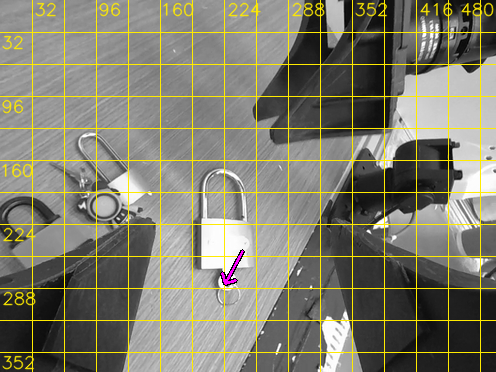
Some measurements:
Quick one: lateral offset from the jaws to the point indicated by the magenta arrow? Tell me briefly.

Maybe 2.0 cm left.

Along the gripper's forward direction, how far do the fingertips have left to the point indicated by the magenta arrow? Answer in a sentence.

That'd be 4.3 cm.

